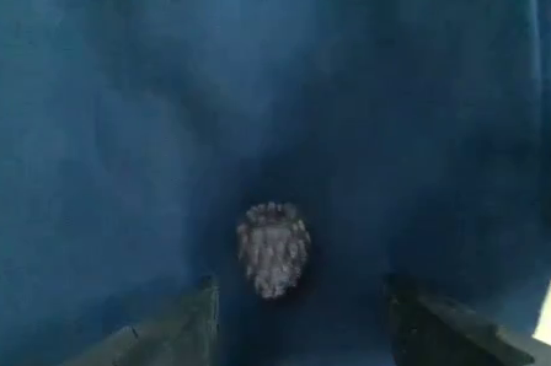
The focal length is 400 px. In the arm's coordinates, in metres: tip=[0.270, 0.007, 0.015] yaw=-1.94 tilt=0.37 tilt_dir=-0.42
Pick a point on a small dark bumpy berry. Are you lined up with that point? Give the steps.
Small dark bumpy berry: at (272, 249)
Spot straight below the gripper: (304, 285)
Gap right in the image: about -0.009 m
Gap up in the image: about 0.010 m
Image right, in the arm's axes = (cos(yaw), sin(yaw)) = (cos(-1.94), sin(-1.94)) = (-0.361, -0.933)
Image up, in the arm's axes = (-sin(yaw), cos(yaw)) = (0.933, -0.361)
Move = gap right * image right + gap up * image up = -0.009 * (-0.361, -0.933) + 0.010 * (0.933, -0.361) = (0.013, 0.005) m
New position = tip + move = (0.270, 0.007) + (0.013, 0.005) = (0.283, 0.012) m
Length of the move = sqrt(0.013^2 + 0.005^2) = 0.014 m
Lined up (within 0.02 m)? 0.014 < 0.02, so yes
